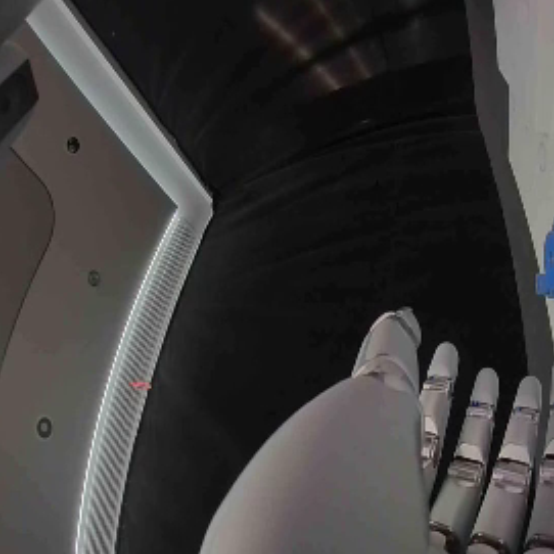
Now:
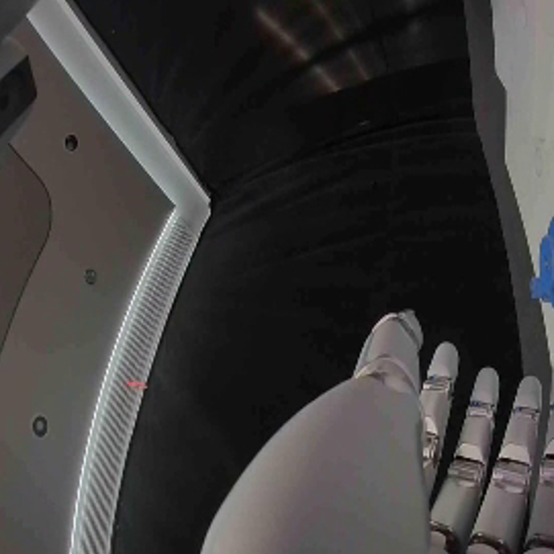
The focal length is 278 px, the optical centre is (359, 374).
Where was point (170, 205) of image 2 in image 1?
[173, 206]
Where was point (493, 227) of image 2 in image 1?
[496, 225]
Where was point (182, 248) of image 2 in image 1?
[186, 247]
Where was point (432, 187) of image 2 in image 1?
[434, 184]
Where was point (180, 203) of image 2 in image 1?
[183, 204]
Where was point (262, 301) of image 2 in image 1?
[265, 301]
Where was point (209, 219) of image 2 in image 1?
[211, 220]
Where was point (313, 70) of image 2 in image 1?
[314, 69]
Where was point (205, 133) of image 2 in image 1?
[207, 134]
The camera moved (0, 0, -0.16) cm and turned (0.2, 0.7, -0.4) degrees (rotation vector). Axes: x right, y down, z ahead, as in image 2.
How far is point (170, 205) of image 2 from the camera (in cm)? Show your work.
In image 1: (173, 206)
Lens distortion: too large to triangulate
Depth by eye ~ 130.6 cm
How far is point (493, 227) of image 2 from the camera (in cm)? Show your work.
In image 1: (496, 225)
Lens distortion: too large to triangulate
Depth by eye ~ 67.1 cm
